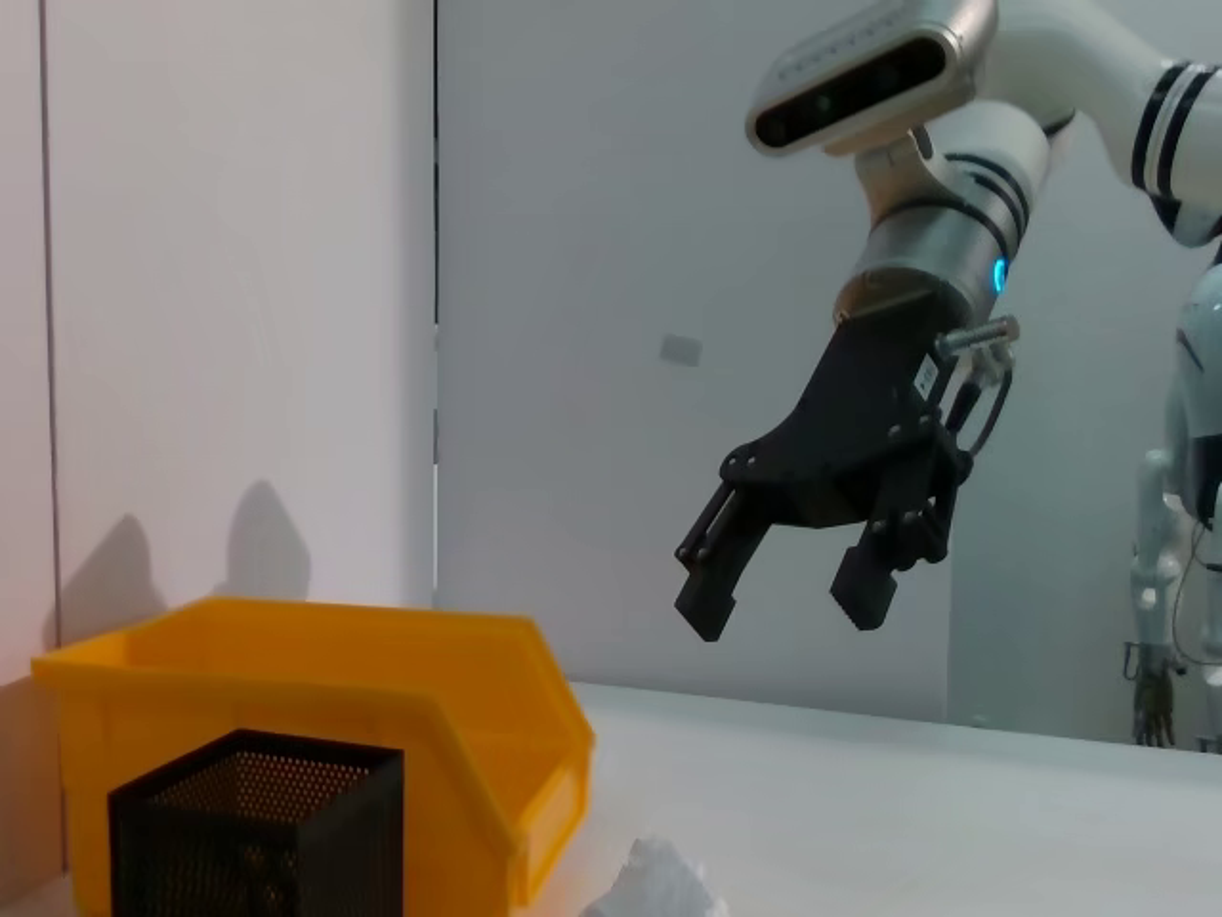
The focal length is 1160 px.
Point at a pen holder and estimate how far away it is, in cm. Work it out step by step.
Position in the image: (260, 824)
Edge pixels: (109, 824), (401, 824)
Size in the image = 401 - 109 = 292 px
True size ≈ 9.7 cm
Depth = focal length * true size / size in the image = 1160 * 9.7 / 292 = 38.5 cm
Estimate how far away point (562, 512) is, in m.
0.933
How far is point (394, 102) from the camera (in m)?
0.869
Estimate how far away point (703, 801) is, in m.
0.673
